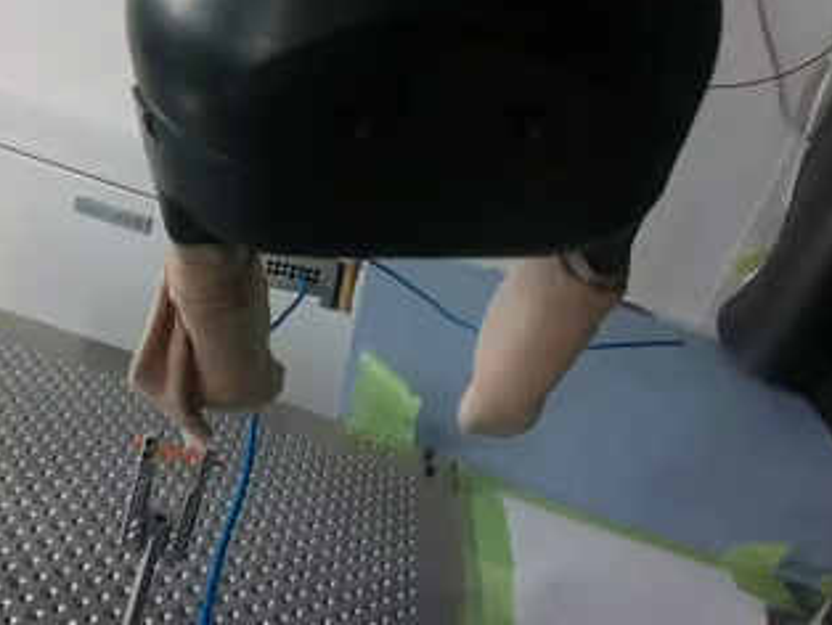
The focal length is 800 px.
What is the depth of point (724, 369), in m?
1.175
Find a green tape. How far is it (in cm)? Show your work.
Position in the image: (388, 403)
Edges: (379, 441), (393, 371)
Size in pixels = sqrt((393 - 379)**2 + (441 - 371)**2) = 71 px
Actual size ~ 7.7 cm
Distance from the camera = focal length * actual size / size in pixels = 800 * 7.7 / 71 = 86.8 cm
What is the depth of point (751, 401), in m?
1.113
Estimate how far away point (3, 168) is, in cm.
119.6
